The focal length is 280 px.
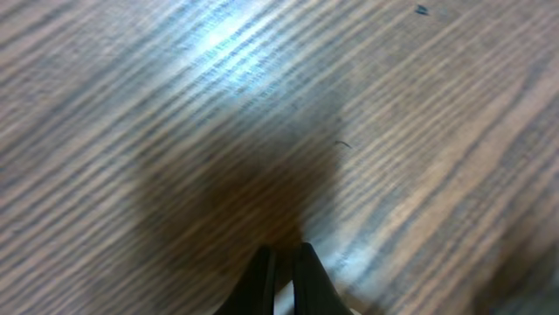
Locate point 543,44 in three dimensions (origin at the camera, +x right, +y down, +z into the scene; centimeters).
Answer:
(9.6, -4.2, 10.3)

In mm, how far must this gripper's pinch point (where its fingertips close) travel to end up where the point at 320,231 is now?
18

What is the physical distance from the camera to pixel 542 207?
0.110m

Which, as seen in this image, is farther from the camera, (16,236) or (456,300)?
(456,300)

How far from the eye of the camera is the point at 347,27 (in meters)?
0.094

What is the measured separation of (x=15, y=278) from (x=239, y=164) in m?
0.079

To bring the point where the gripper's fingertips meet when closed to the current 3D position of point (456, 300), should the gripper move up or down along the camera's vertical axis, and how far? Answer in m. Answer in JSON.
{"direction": "down", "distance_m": 0.021}

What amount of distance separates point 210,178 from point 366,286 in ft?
0.225

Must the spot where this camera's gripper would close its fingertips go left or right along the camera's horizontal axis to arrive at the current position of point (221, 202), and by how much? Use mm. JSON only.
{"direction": "left", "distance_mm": 19}

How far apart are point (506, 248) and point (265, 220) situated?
95mm

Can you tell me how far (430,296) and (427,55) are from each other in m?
0.089

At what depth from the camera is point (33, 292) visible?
0.089m

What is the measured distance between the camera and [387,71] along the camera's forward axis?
97mm

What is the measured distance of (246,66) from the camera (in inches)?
3.59

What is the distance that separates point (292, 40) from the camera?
0.092 meters

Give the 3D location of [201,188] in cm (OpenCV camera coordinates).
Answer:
(-2.6, 1.0, 9.3)

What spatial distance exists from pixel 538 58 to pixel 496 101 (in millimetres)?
22

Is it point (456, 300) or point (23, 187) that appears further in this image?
point (456, 300)

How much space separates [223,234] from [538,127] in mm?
123

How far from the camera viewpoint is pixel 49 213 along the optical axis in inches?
3.46

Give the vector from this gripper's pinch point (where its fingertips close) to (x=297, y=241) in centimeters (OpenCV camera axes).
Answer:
(0.7, -0.5, 0.3)

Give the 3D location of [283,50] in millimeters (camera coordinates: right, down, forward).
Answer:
(1, -35, 92)

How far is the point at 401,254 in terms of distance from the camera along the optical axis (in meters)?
0.104

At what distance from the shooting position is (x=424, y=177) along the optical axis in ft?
0.335
